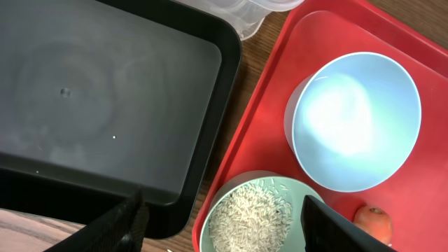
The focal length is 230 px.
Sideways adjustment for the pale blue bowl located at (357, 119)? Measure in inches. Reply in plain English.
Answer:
Measured left/right from the fingertips, the pale blue bowl located at (357, 119) sits 5.6in right.
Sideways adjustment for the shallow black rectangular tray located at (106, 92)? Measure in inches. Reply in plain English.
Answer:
Measured left/right from the fingertips, the shallow black rectangular tray located at (106, 92) sits 4.2in left.
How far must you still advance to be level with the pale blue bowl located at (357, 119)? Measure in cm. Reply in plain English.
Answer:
To be level with the pale blue bowl located at (357, 119), the gripper must still advance 14.8cm.
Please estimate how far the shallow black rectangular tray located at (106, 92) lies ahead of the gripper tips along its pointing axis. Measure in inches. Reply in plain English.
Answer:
Measured along the approach axis, the fingertips are short of the shallow black rectangular tray located at (106, 92) by 5.0in.
